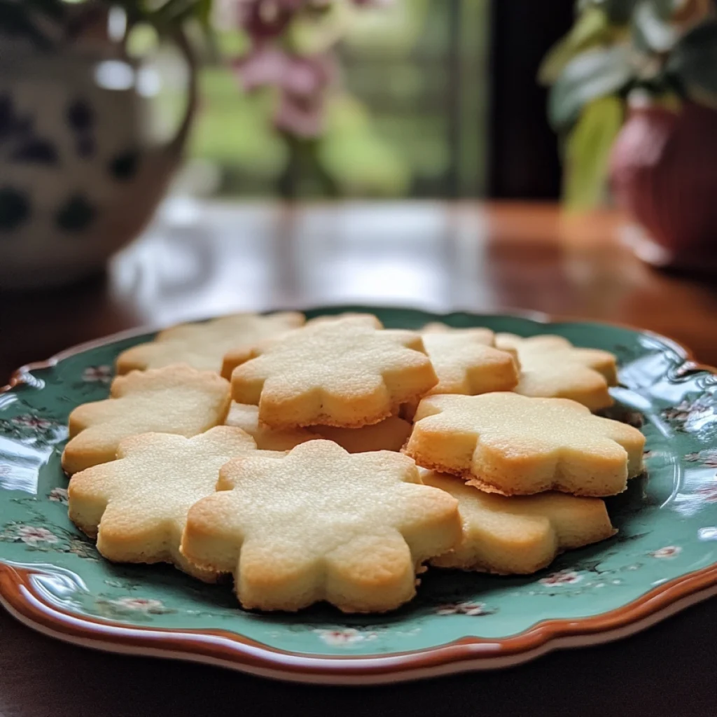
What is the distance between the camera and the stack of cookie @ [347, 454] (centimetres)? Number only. 41.0
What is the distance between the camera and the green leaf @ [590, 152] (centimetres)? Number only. 80.4
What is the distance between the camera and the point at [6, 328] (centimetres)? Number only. 63.4
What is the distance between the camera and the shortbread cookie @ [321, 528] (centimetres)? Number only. 37.4
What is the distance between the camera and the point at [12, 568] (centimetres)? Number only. 36.0
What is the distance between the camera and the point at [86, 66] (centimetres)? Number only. 63.5
